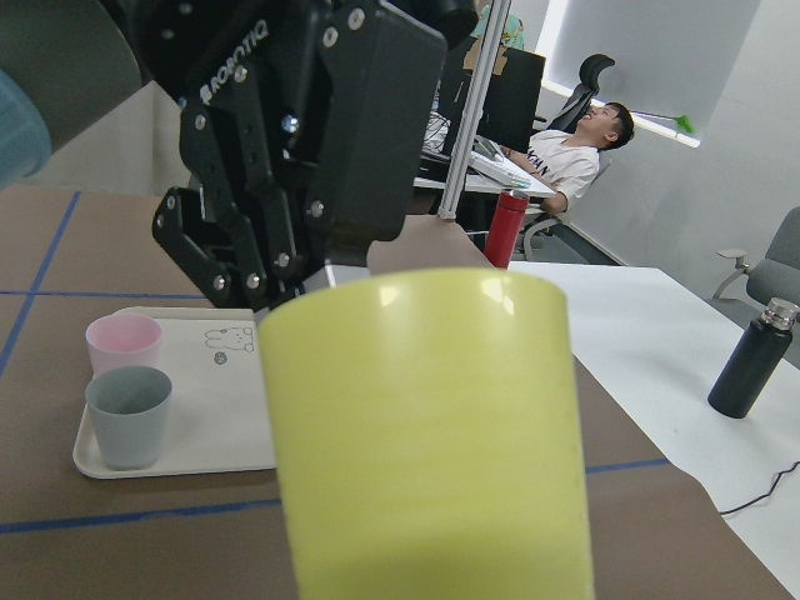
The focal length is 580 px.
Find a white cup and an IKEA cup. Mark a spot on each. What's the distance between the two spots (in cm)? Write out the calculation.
White cup: pixel (129, 399), depth ≈ 59.2 cm
IKEA cup: pixel (420, 386), depth ≈ 11.5 cm
Difference across the image ≈ 29.6 cm
Depth difference = 59.2 - 11.5 = 47.7 cm
Straight-line distance = sqrt(difference across the image^2 + depth difference^2) = sqrt(29.6^2 + 47.7^2) = 56.1 cm
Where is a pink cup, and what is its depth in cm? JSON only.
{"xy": [123, 338], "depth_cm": 65.8}
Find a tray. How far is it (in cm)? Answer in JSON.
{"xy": [218, 428], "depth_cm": 65.4}
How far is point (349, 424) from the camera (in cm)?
11.8
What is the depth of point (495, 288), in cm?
12.0
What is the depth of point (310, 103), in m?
0.179
